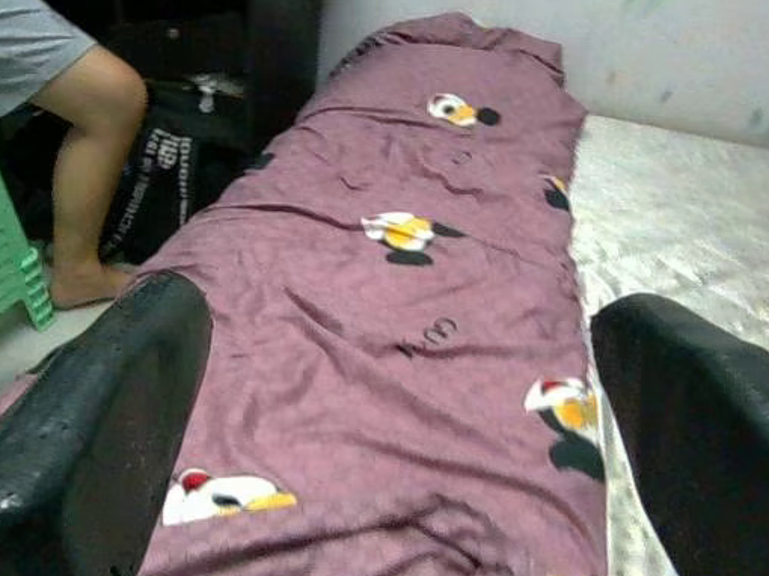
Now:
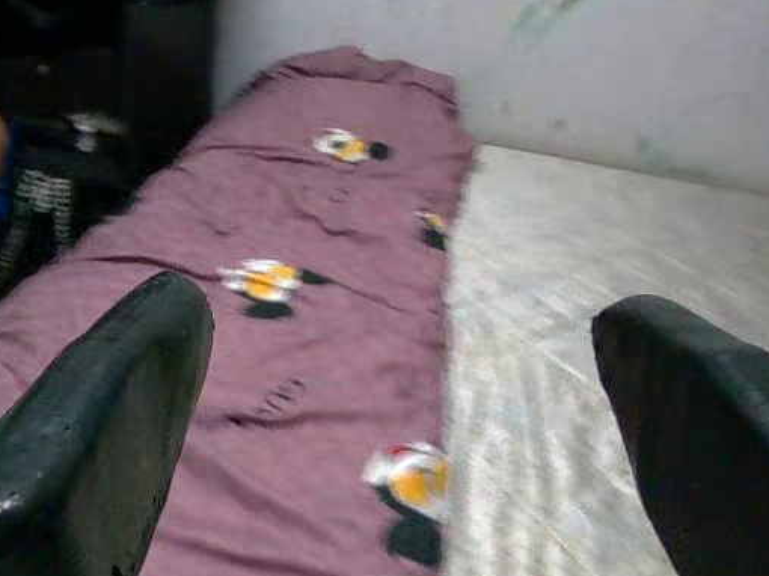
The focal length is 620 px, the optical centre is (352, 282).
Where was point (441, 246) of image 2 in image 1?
[564, 207]
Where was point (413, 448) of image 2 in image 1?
[566, 383]
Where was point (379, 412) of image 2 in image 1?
[529, 350]
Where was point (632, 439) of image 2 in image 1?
on the gripper
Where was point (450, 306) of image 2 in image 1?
[575, 263]
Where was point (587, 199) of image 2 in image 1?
[698, 170]
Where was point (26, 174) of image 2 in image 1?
[152, 132]
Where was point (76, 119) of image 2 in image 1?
[198, 81]
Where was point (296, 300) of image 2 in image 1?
[433, 250]
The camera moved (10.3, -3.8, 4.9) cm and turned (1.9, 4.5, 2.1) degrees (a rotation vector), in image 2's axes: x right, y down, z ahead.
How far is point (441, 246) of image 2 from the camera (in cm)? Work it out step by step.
Same point in image 1: (564, 207)
Lens distortion: small
With the camera's turn undone = (564, 207) rotated by (-1.9, -4.5, -2.1) degrees = (508, 223)
Parallax in x = 508 - 441 = 67 px
Pixels from centre = 508 - 352 = 156 px
Depth = (focal length × move right - pixels from centre × move ahead) / parallax = (620 × 10.3 - 156 × 4.9) / 67 = (6386 - 764.4) / 67 = 5621.6 / 67 = 83.9 cm
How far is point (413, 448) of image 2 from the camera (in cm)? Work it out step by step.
Same point in image 1: (566, 383)
Lens distortion: small
With the camera's turn undone = (566, 383) rotated by (-1.9, -4.5, -2.1) degrees = (518, 395)
Parallax in x = 518 - 413 = 105 px
Pixels from centre = 518 - 352 = 166 px
Depth = (focal length × move right - pixels from centre × move ahead) / parallax = (620 × 10.3 - 166 × 4.9) / 105 = (6386 - 813.4) / 105 = 5572.6 / 105 = 53.1 cm
